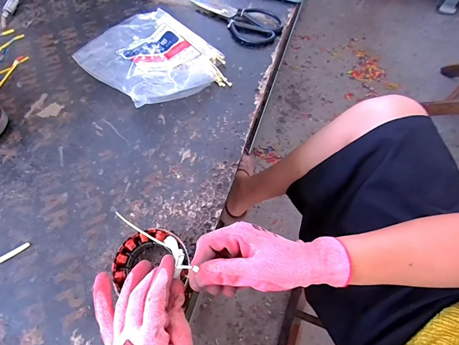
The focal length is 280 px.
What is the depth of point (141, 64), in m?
0.470
